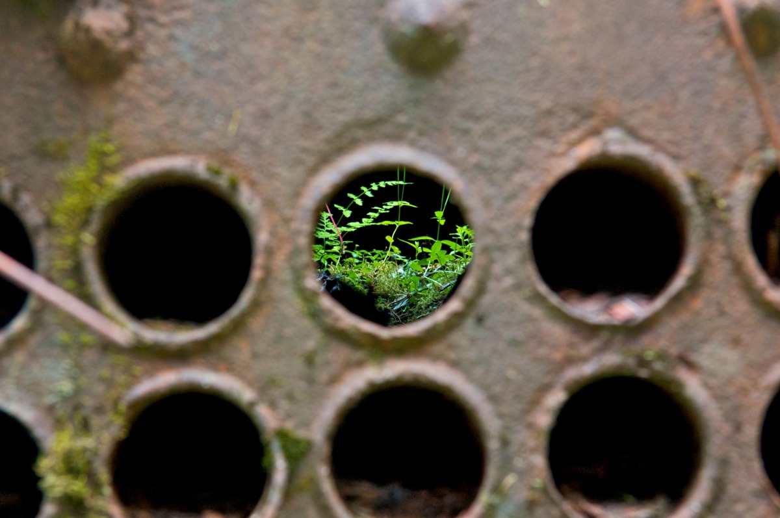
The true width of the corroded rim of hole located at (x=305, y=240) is 7 cm.
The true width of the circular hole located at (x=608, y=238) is 6 cm.
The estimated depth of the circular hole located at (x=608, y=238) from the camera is 36 cm.
